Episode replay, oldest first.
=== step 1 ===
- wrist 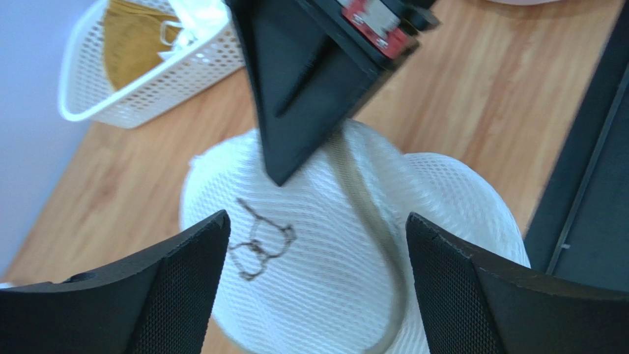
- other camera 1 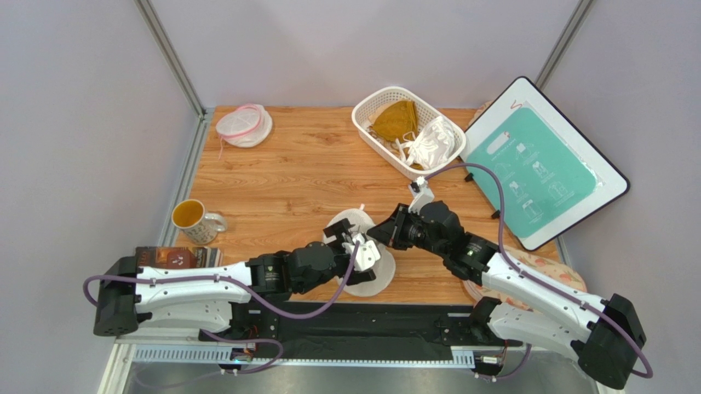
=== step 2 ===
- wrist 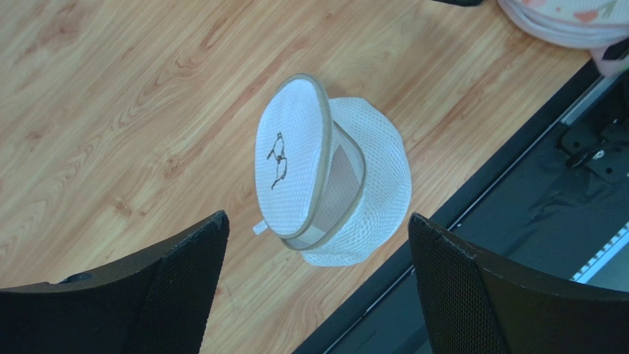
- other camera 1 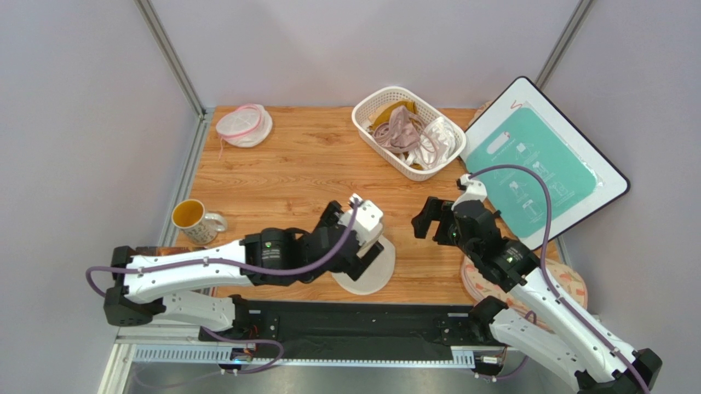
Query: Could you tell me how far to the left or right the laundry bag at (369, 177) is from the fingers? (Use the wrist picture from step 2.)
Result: 4.4 centimeters to the right
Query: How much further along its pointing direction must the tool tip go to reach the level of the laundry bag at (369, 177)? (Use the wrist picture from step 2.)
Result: roughly 10.2 centimeters
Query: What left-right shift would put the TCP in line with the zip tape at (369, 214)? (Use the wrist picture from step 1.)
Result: 2.5 centimeters to the right
